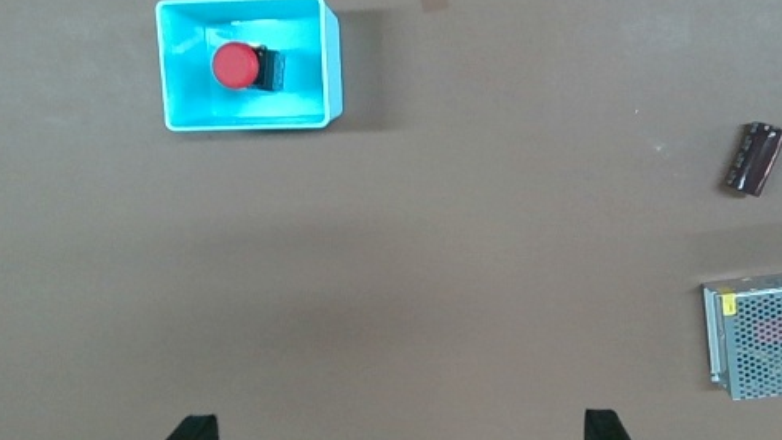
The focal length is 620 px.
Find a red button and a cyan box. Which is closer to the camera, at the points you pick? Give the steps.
Red button: pixel (236, 62), depth ≈ 49.9 cm
Cyan box: pixel (297, 26), depth ≈ 56.9 cm
Compare the depths: 49.9 < 56.9
Answer: red button
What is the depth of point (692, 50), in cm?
54.0
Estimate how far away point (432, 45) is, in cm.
56.1
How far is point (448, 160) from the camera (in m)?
0.574
